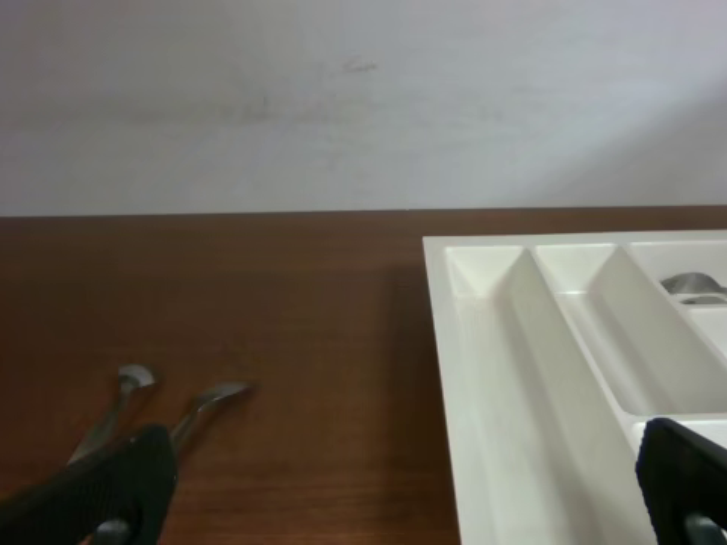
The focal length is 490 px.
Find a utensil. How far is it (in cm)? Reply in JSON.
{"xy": [138, 377], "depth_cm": 35.3}
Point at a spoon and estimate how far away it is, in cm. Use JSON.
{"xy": [224, 391], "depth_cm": 34.3}
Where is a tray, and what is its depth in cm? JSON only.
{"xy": [579, 353], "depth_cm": 31.0}
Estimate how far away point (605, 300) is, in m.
0.440
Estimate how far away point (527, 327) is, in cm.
40.2
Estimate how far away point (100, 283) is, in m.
0.474
